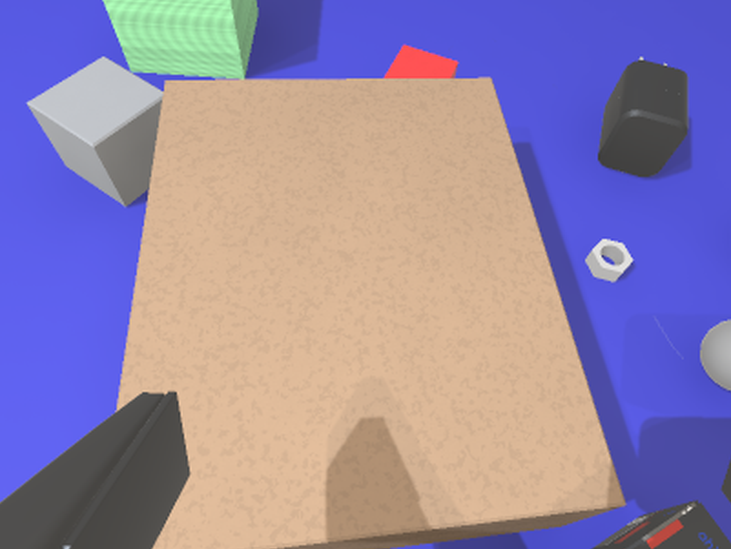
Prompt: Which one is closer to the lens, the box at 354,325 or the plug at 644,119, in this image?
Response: box

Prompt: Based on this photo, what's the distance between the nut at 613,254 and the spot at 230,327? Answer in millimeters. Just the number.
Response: 173

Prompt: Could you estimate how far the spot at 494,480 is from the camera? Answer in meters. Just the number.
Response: 0.139

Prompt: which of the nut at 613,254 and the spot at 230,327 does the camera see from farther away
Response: nut at 613,254

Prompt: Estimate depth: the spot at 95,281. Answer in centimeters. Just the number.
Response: 22.4

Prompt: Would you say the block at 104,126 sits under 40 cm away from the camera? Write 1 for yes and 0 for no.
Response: 1

